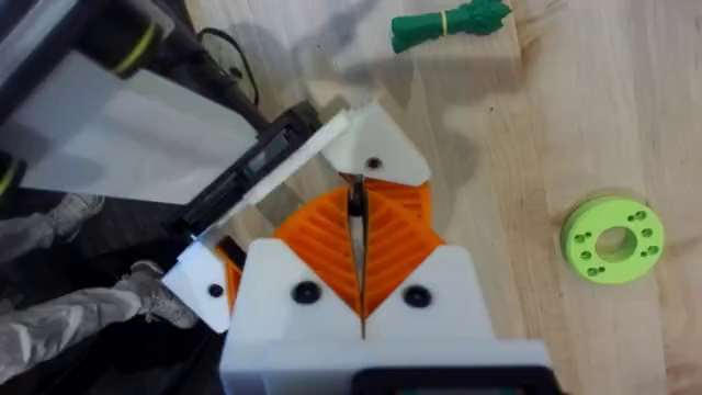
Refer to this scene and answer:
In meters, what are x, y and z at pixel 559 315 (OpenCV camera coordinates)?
(0.220, 0.134, 0.433)

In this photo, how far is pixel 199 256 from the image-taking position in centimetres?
24.6

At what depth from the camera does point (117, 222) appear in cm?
138.3

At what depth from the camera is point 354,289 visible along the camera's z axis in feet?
0.48

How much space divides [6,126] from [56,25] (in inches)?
1.75

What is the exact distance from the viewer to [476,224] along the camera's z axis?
41.3 centimetres

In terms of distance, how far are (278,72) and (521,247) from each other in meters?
0.30

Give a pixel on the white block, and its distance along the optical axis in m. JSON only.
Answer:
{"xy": [373, 154], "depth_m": 0.220}

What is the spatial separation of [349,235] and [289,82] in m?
0.26

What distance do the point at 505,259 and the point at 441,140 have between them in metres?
0.14

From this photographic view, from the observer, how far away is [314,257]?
16.4 centimetres

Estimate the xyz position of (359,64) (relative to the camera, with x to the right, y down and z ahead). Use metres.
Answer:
(0.003, -0.121, 0.380)

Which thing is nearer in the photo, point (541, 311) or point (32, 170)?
point (32, 170)

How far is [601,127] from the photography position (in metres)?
0.38

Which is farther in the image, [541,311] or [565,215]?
[541,311]

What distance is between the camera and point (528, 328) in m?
0.44

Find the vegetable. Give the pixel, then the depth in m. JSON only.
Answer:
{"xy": [450, 20], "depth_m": 0.340}

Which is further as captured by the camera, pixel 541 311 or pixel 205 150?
pixel 541 311

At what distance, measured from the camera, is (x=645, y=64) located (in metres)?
0.36
